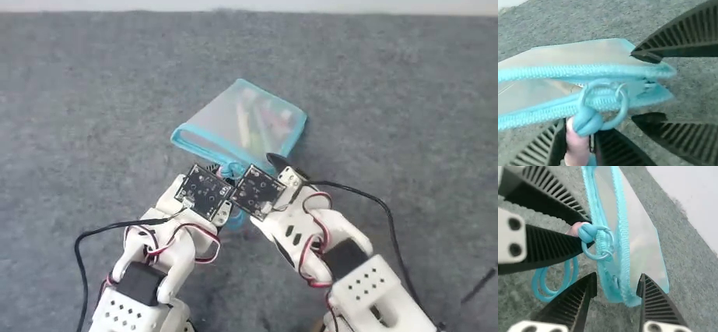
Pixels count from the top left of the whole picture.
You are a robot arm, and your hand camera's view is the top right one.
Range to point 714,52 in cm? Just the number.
11.0
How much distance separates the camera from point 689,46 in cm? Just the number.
11.6
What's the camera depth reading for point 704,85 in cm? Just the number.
22.6
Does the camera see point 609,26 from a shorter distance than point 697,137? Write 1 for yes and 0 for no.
0
